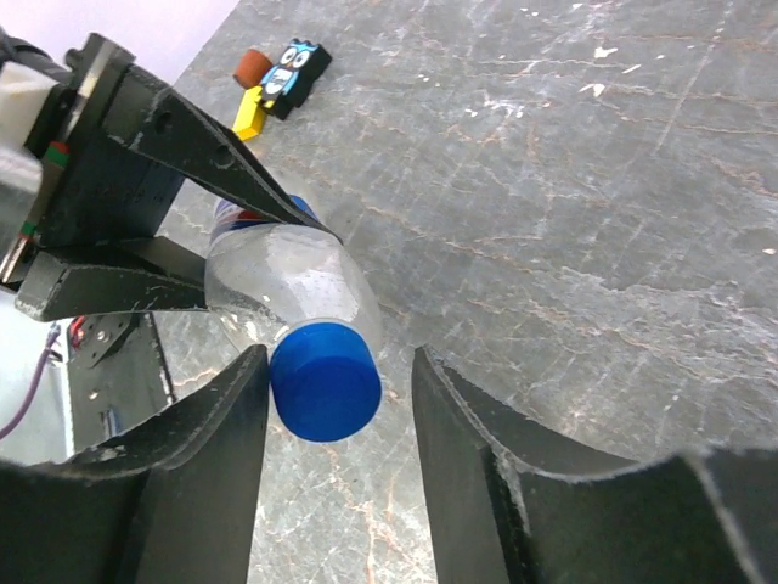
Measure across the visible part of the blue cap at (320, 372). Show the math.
Real size: about 3.2 cm
Edge pixels: (306, 327), (342, 437)
Apparent size = sqrt((342 - 306)^2 + (437 - 327)^2) = 116 px
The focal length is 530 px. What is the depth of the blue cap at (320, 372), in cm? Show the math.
Distance = focal length * real size / apparent size = 530 * 3.2 / 116 = 14.6 cm
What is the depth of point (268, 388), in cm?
13.1
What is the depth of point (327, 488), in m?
0.28
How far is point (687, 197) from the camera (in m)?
0.23
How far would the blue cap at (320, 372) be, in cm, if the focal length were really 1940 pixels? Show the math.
Distance = focal length * real size / apparent size = 1940 * 3.2 / 116 = 53.5 cm
